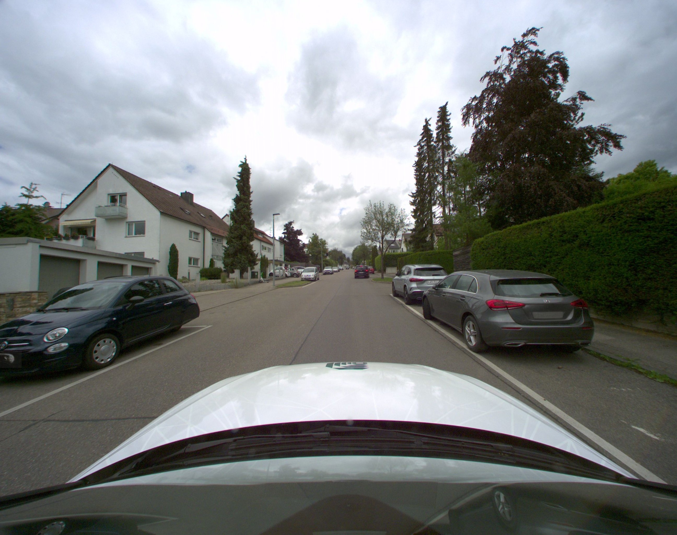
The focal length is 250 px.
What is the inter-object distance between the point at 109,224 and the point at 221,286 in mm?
13019

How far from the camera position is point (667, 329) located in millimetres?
4845

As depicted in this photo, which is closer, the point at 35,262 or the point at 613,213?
the point at 613,213

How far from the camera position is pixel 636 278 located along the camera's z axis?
16.1ft

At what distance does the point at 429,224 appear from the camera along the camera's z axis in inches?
1028

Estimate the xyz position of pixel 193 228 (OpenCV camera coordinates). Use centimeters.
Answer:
(-1573, -386, 2669)

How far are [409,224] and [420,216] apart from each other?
5128mm

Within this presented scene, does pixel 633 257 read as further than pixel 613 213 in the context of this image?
No

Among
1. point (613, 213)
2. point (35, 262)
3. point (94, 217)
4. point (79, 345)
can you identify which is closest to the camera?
point (79, 345)

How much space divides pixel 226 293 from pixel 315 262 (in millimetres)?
51577

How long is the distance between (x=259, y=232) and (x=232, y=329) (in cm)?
4673

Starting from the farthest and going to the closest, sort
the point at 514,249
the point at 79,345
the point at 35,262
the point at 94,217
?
the point at 94,217, the point at 35,262, the point at 514,249, the point at 79,345

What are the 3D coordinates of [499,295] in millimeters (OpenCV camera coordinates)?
(2578, 481, 4181)

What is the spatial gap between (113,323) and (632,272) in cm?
979

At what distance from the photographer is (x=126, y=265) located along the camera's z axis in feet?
52.6

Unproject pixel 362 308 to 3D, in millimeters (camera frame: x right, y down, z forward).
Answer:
(710, 1531, 9323)

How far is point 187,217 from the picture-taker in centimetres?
2659

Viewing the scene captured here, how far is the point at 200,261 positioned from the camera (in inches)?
1085

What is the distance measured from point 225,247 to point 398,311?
72.4 feet

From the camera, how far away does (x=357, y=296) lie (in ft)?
43.1

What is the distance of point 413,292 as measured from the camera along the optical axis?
959 cm

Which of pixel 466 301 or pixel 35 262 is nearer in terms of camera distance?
pixel 466 301

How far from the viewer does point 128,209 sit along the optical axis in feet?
74.4
